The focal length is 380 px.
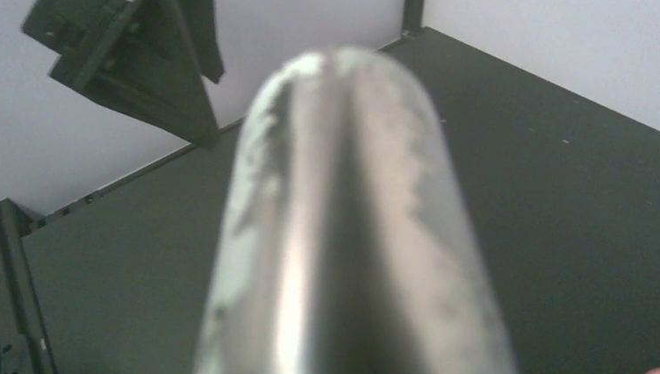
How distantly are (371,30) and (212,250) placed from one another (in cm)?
51.3

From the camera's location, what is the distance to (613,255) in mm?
382

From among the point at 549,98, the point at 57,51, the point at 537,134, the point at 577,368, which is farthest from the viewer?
the point at 549,98

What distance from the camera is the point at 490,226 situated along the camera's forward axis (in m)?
0.41

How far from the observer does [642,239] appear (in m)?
0.39

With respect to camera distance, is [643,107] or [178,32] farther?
[643,107]

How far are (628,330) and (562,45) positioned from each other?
0.42 metres

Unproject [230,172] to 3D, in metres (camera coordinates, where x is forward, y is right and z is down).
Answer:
(0.491, -0.128, -0.019)

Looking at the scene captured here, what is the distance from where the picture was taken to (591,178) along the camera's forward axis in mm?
449

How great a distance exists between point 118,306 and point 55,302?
69 millimetres

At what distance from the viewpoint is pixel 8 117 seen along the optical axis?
1.428 feet

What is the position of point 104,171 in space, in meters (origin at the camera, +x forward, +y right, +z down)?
(0.543, -0.324, -0.022)

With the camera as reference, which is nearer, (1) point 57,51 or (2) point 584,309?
(1) point 57,51

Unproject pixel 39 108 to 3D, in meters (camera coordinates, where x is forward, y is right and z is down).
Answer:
(0.449, -0.347, -0.094)

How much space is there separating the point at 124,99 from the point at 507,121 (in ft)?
1.60

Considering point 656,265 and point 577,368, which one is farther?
point 656,265

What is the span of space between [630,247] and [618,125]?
0.669 ft

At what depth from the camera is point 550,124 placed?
20.28 inches

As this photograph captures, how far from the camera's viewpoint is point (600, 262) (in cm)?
37.7

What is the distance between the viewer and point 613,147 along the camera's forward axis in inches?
18.90

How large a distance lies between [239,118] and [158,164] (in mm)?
164

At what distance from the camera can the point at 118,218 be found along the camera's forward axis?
451 mm

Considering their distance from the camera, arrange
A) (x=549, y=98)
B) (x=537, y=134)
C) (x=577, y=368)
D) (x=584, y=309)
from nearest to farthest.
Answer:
1. (x=577, y=368)
2. (x=584, y=309)
3. (x=537, y=134)
4. (x=549, y=98)
